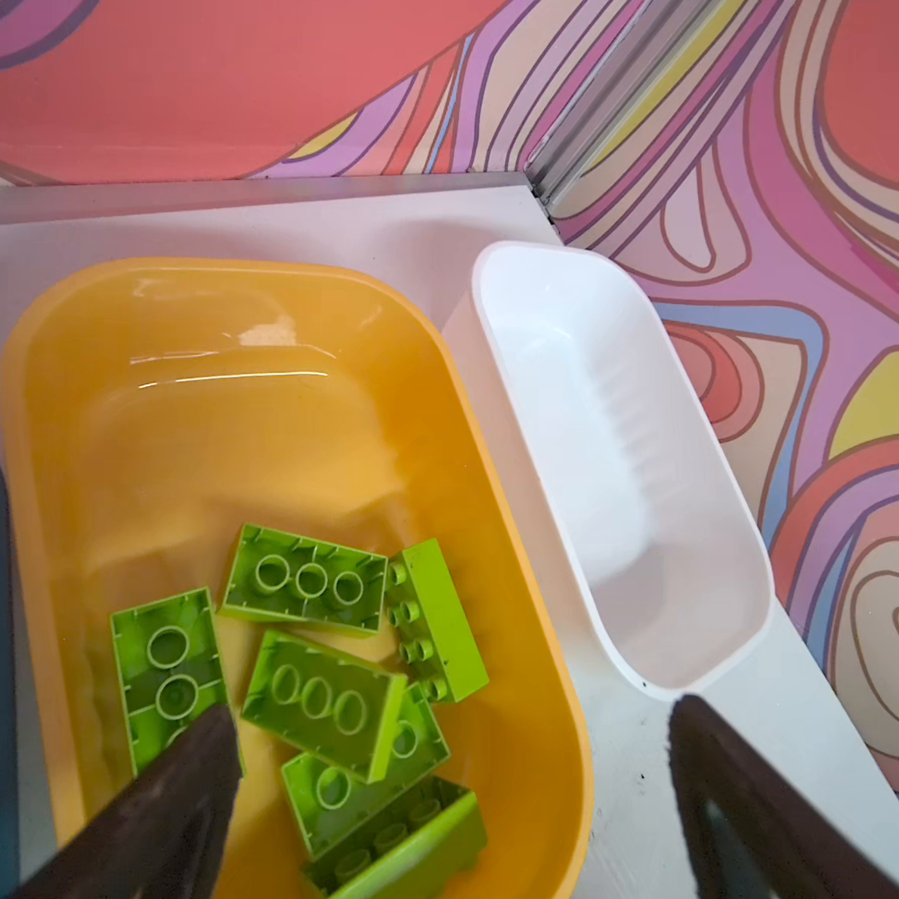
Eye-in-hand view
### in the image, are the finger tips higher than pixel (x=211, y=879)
yes

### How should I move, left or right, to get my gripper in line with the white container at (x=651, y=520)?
right

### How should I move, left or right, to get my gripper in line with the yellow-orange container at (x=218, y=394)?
left

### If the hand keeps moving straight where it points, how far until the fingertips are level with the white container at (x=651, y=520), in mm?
roughly 240 millimetres

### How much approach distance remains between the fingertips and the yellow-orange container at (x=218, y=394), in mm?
roughly 163 millimetres

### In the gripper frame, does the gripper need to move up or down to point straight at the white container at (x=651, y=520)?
down

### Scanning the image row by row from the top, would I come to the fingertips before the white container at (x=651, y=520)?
no

